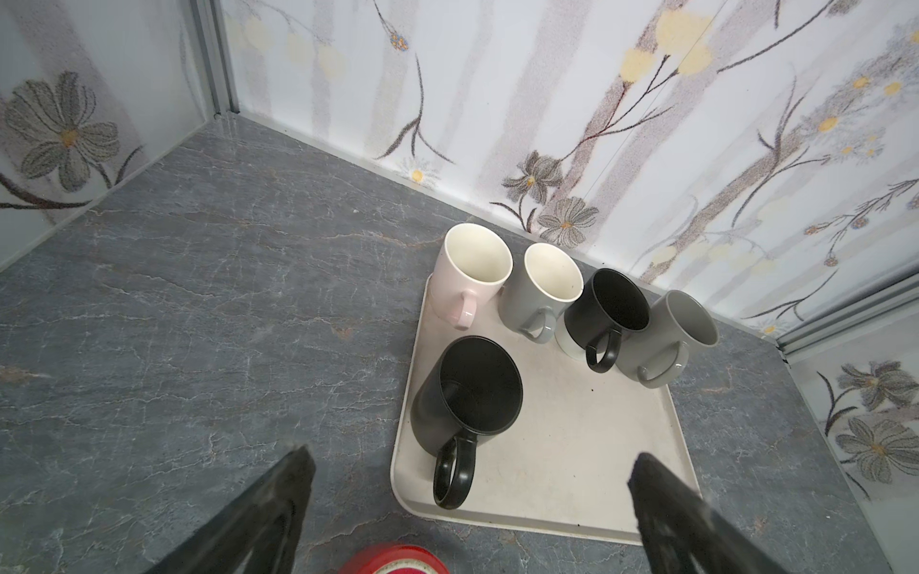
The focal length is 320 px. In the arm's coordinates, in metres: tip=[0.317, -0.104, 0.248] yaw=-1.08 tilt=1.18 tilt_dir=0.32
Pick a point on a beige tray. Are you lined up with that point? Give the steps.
Beige tray: pixel (553, 469)
Going straight down, the gripper lands at: (358, 523)
Gap right in the image ≈ 0.194 m
Gap up in the image ≈ 0.048 m
Image right, in the arm's axes = (cos(yaw), sin(yaw)) = (cos(-1.08), sin(-1.08)) = (0.471, -0.882)
Image up, in the arm's axes = (-sin(yaw), cos(yaw)) = (0.882, 0.471)
Move = gap right × image right + gap up × image up = 0.194 × (0.471, -0.882) + 0.048 × (0.882, 0.471) = (0.134, -0.149) m
Target = tip + move = (0.317, -0.104) + (0.134, -0.149) = (0.451, -0.253) m
Distance to move = √(0.134² + (-0.149)²) = 0.200 m
Lined up (within 0.02 m)? 0.200 ≥ 0.02, so no
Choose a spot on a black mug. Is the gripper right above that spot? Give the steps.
Black mug: pixel (620, 305)
Going straight down, the gripper lands at: (358, 523)
Gap right in the image ≈ 0.281 m
Gap up in the image ≈ 0.223 m
Image right, in the arm's axes = (cos(yaw), sin(yaw)) = (cos(-1.08), sin(-1.08)) = (0.471, -0.882)
Image up, in the arm's axes = (-sin(yaw), cos(yaw)) = (0.882, 0.471)
Move = gap right × image right + gap up × image up = 0.281 × (0.471, -0.882) + 0.223 × (0.882, 0.471) = (0.329, -0.143) m
Target = tip + move = (0.317, -0.104) + (0.329, -0.143) = (0.646, -0.247) m
Distance to move = √(0.329² + (-0.143)²) = 0.359 m
Lined up (within 0.02 m)? 0.359 ≥ 0.02, so no
